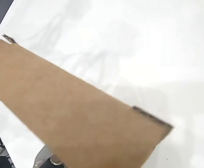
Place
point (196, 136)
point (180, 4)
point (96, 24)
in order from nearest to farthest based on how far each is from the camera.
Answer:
point (196, 136)
point (180, 4)
point (96, 24)

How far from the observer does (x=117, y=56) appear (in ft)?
0.764

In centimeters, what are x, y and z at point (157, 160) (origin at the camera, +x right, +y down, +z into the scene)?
(7.1, 9.7, 18.5)

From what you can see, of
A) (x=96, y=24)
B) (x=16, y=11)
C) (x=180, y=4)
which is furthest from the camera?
(x=16, y=11)

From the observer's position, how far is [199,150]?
17.5 cm

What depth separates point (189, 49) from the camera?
0.203 metres

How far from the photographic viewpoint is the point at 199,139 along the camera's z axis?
0.177m

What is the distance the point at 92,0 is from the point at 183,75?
0.187 meters

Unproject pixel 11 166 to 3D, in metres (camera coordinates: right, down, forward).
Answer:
(-0.559, 0.512, 0.782)

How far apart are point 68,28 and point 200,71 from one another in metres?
0.212

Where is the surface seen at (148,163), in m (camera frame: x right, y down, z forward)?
(0.060, 0.102, 0.188)

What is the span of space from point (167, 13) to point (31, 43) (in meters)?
0.247

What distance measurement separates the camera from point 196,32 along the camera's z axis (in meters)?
0.204

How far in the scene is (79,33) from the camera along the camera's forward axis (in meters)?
0.263

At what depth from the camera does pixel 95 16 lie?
0.848 ft

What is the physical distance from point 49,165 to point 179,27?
0.221m

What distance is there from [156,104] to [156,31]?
99 mm

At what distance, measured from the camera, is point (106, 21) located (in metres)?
0.250

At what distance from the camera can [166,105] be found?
197 millimetres

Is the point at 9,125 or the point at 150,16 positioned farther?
the point at 9,125

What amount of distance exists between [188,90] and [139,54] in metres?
0.078

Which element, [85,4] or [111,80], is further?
[85,4]
